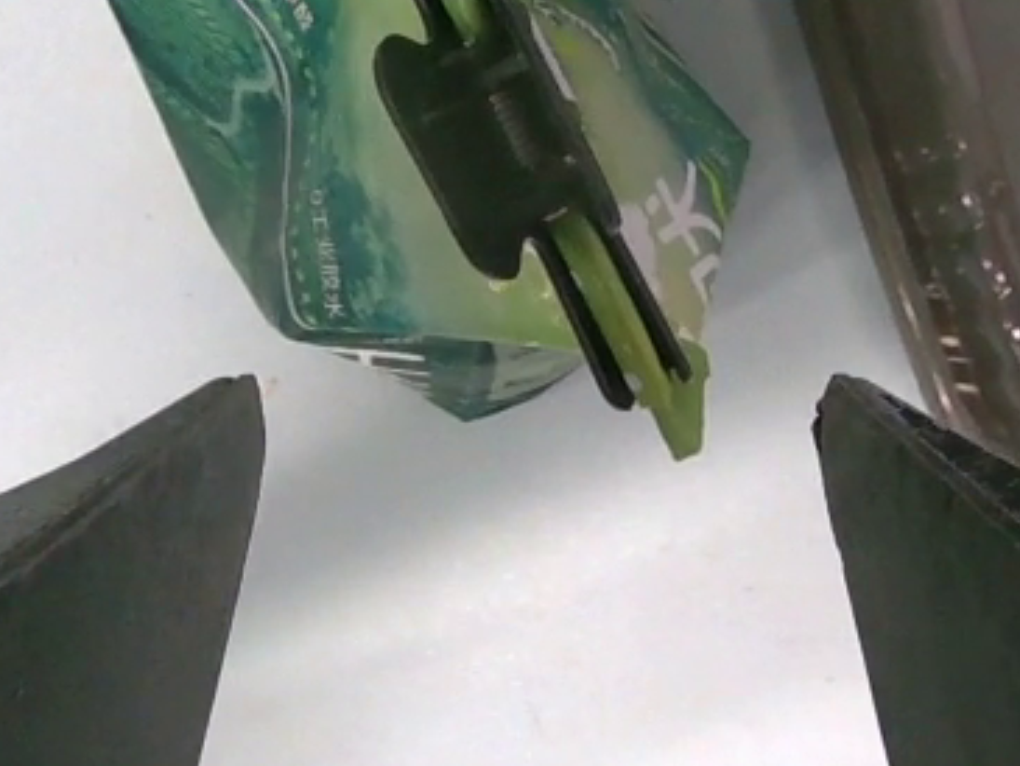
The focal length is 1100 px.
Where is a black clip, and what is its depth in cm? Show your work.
Location: (487, 124)
Edge pixels: (410, 149), (553, 79)
Size in pixels = √((553 - 410)² + (149 - 79)²) = 159 px
Actual size ≈ 2.3 cm
Depth = focal length · actual size / size in pixels = 1100 · 2.3 / 159 = 15.9 cm
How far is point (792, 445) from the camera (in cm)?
36.4
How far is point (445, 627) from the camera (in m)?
0.36
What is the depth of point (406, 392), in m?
0.36
